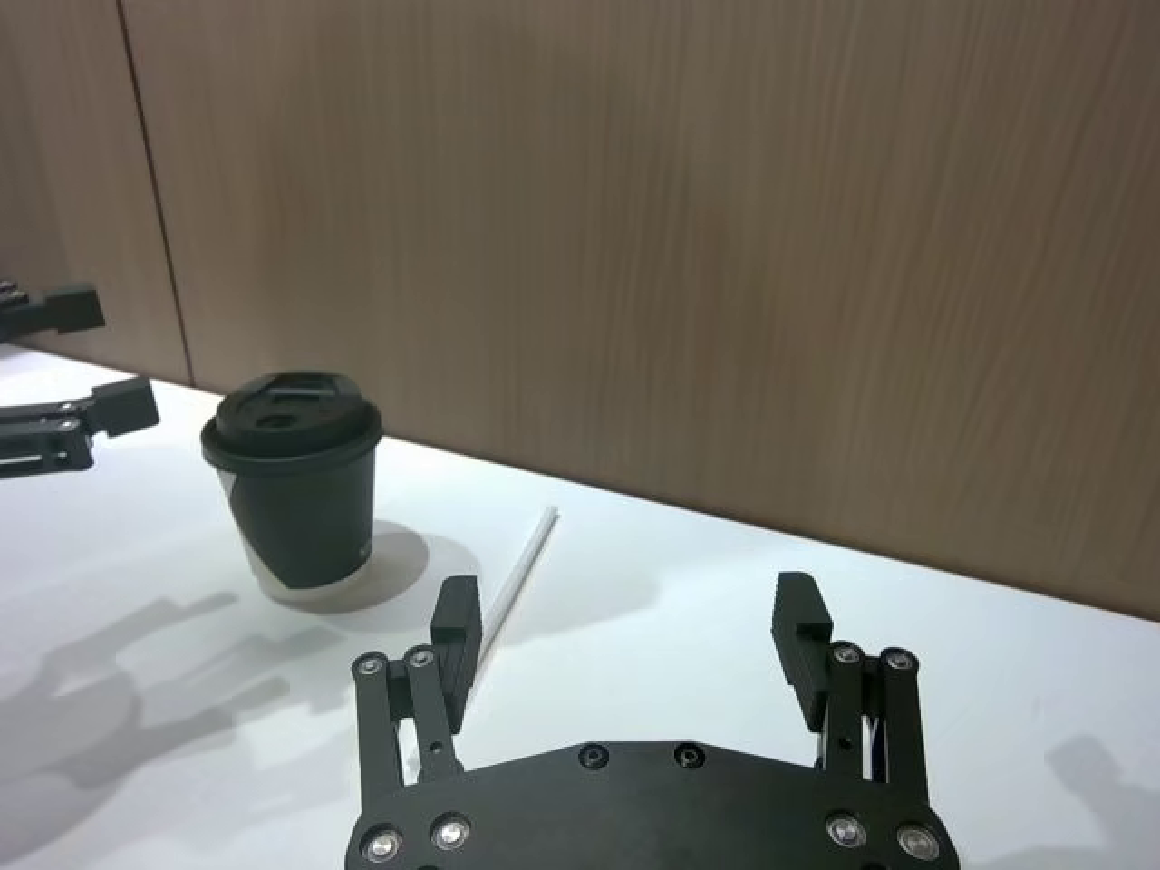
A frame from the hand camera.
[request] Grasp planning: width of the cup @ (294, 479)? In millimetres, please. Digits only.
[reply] 78
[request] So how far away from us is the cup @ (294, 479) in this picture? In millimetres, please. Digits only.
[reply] 345
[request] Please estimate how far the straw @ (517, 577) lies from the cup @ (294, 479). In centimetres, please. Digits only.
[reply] 13.9
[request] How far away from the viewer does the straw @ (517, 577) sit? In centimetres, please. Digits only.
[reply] 41.7
